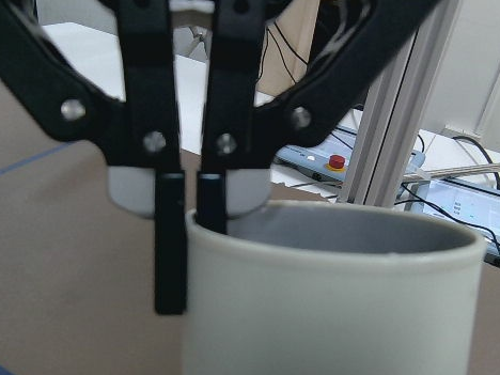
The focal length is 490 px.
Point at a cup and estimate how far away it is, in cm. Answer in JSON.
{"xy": [330, 319], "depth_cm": 10.3}
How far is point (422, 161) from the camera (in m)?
1.00
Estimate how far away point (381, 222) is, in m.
0.16
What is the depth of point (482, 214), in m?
0.85
